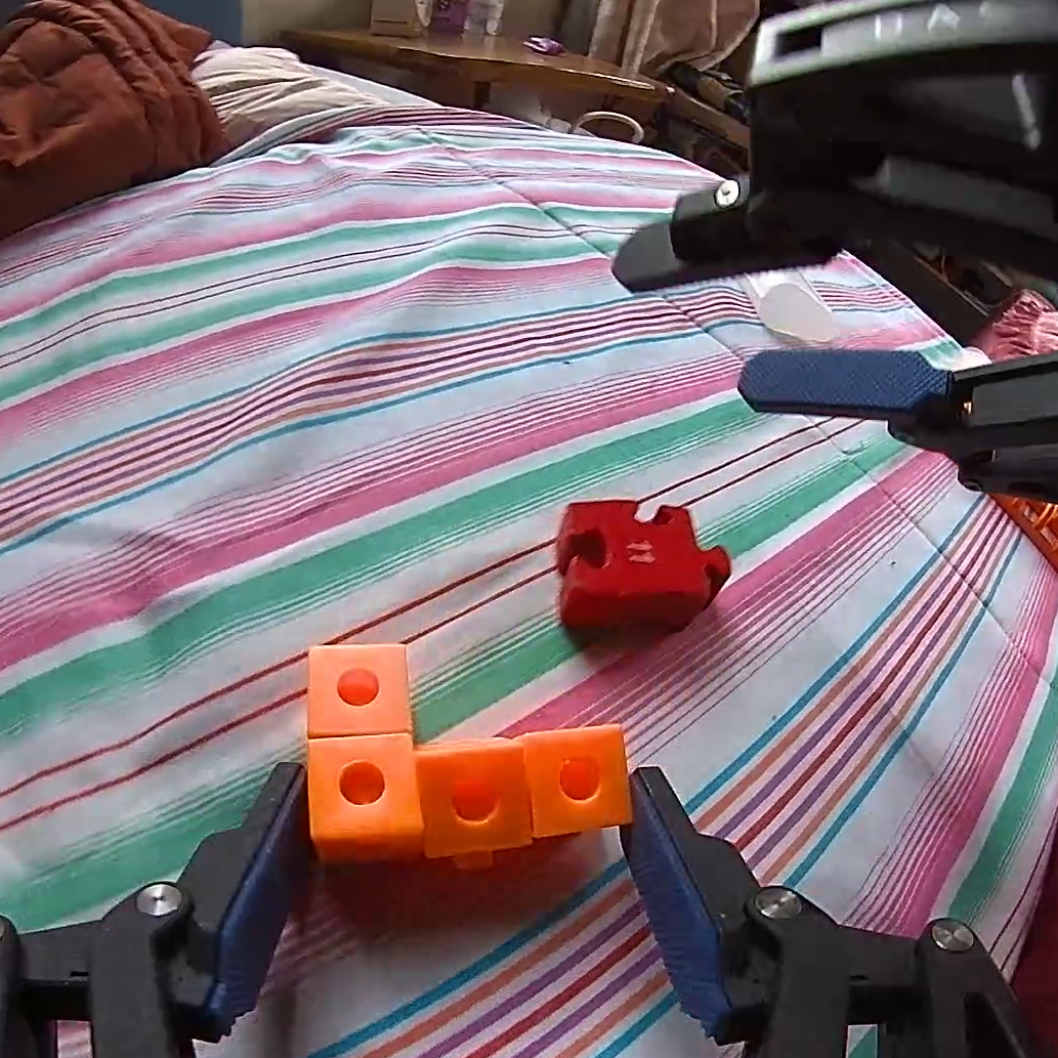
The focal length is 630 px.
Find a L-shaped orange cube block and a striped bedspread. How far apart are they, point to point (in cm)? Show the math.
L-shaped orange cube block: pixel (576, 771), depth ≈ 11.3 cm
Striped bedspread: pixel (18, 567), depth ≈ 13.9 cm
Gap in the image plane ≈ 14.8 cm
Depth gap = 13.9 − 11.3 = 2.6 cm
Distance = √(gap in the image plane² + depth gap²) = √(14.8² + 2.6²) = 15.0 cm
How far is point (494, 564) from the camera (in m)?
0.17
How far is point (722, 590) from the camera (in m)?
0.17
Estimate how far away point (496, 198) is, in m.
0.31
